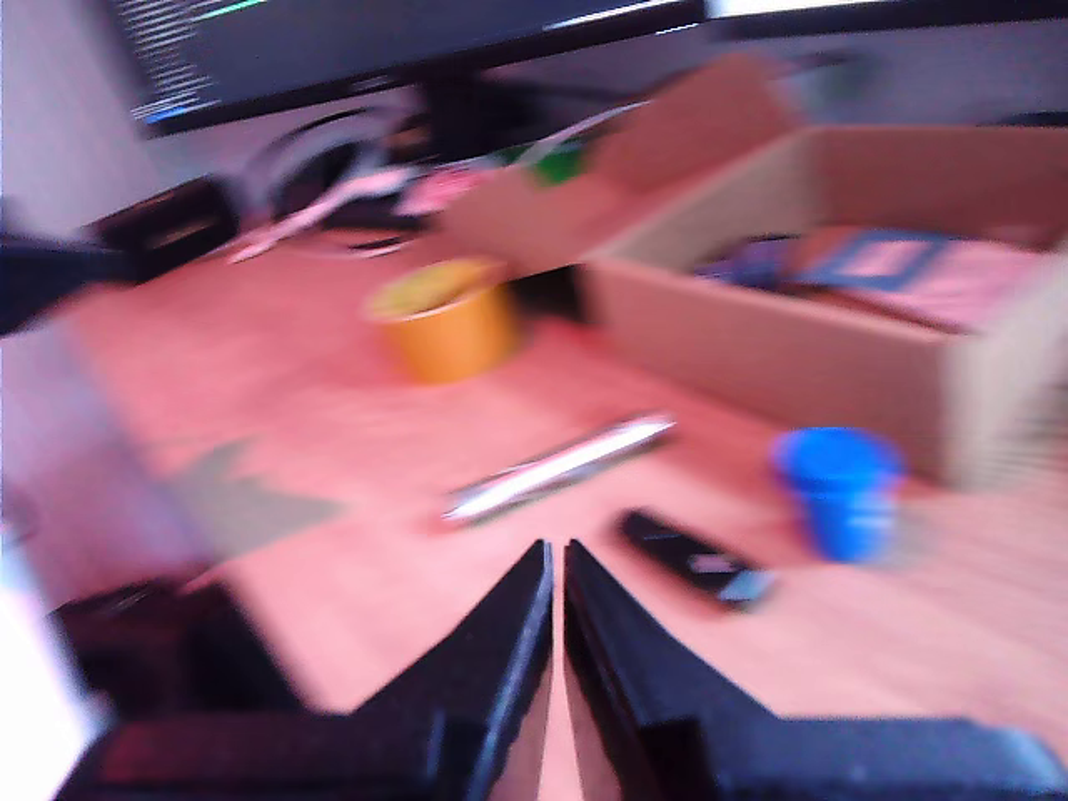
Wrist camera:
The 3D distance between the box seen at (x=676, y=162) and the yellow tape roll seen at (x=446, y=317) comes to 0.253 m.
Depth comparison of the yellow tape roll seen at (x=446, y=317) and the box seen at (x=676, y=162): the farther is the box.
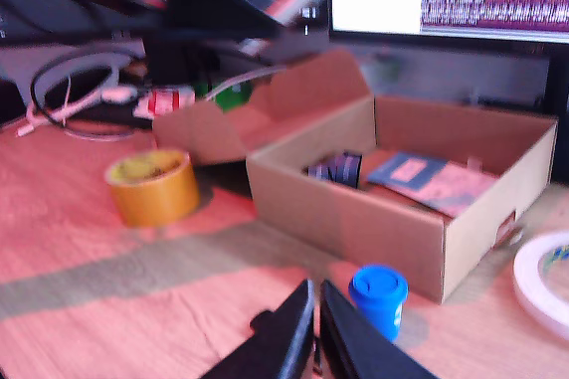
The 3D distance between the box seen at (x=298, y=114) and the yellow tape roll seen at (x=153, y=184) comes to 0.260 m.
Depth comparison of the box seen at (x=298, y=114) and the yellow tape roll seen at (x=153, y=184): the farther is the box.
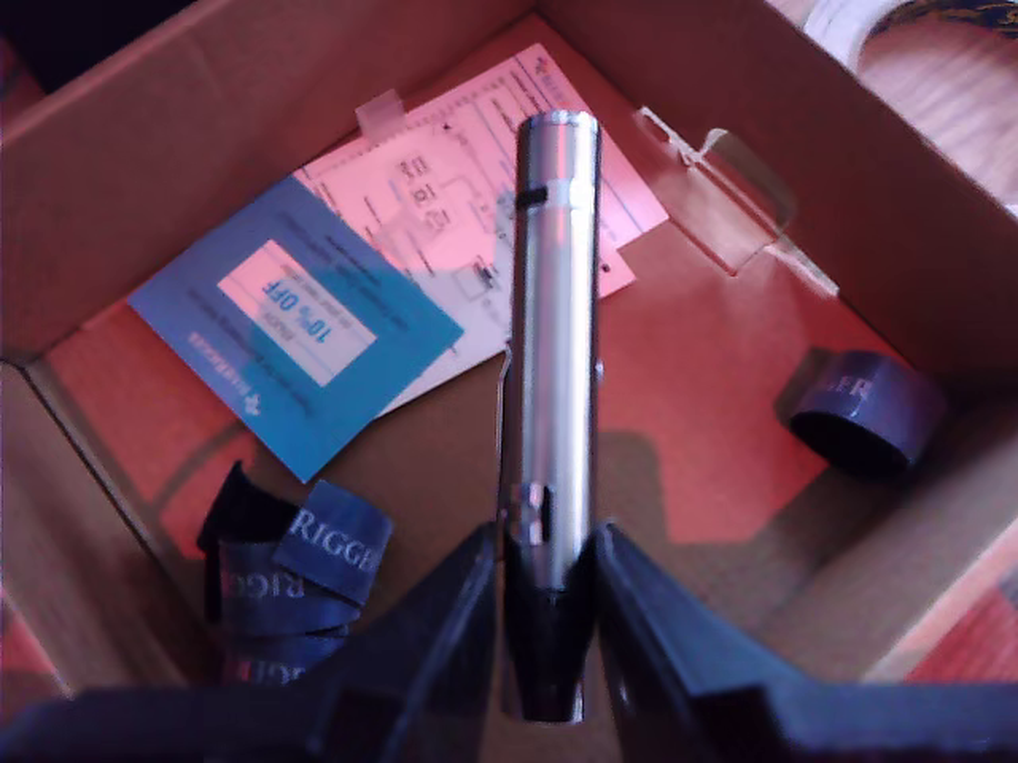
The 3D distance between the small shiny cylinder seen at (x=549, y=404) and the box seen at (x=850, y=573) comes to 0.099 m.
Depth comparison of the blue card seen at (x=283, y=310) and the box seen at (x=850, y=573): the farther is the blue card.
